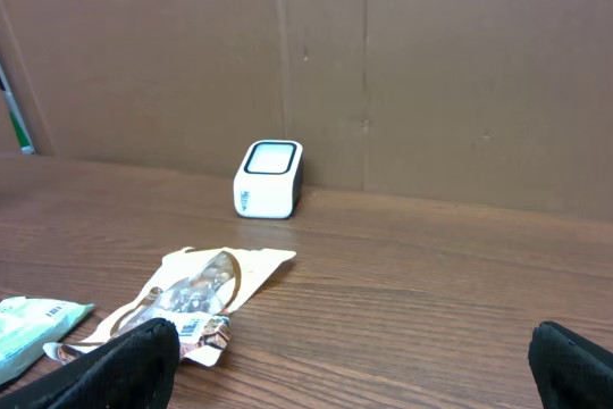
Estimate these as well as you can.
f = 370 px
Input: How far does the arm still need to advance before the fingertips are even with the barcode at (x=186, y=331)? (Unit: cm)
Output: 15.7 cm
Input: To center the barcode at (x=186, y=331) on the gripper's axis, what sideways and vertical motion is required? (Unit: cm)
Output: left 14.0 cm, down 14.9 cm
